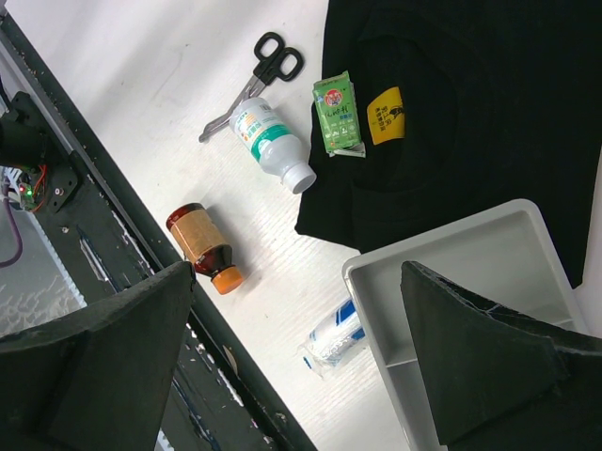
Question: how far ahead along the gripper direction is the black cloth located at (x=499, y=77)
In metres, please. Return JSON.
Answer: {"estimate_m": 0.187}

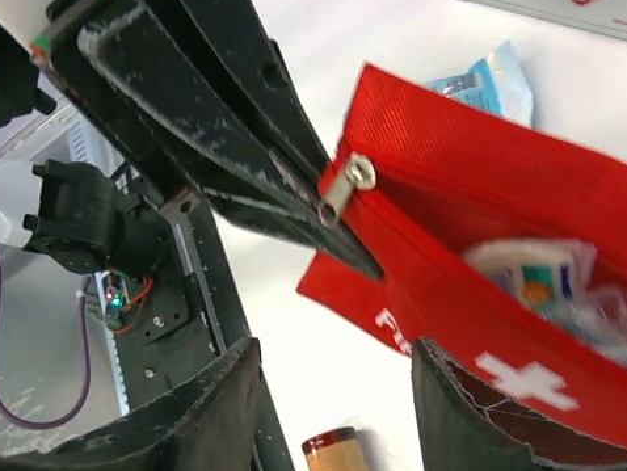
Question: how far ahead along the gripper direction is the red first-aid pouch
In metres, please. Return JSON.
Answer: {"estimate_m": 0.038}

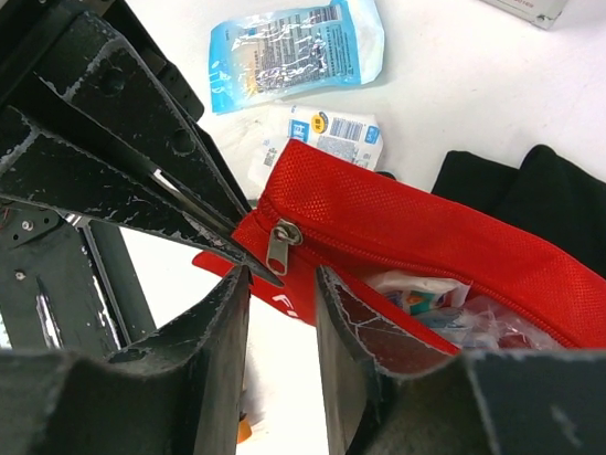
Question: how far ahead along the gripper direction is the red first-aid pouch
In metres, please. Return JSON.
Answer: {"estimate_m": 0.012}

